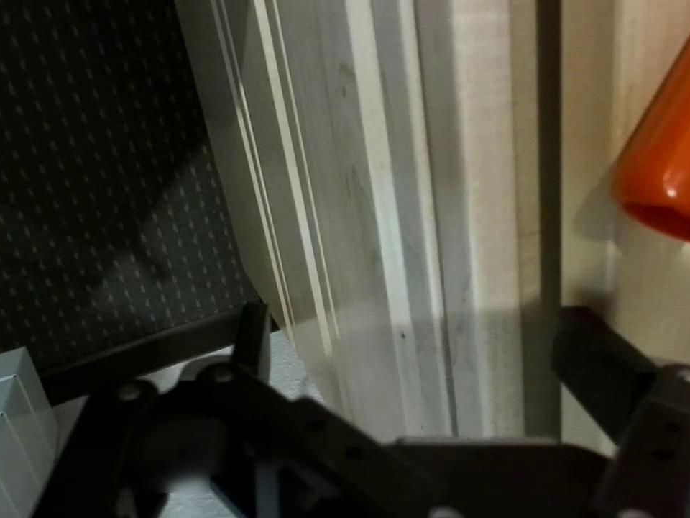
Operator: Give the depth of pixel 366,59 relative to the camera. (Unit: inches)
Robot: approx. 7.9 in
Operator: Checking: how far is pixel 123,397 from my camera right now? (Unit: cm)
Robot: approx. 10.2 cm
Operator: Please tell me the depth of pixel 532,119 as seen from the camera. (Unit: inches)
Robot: approx. 6.3 in
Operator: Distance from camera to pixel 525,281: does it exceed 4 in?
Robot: yes
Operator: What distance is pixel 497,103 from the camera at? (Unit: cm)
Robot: approx. 15.5 cm
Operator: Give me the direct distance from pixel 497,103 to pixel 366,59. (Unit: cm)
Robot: approx. 6.7 cm
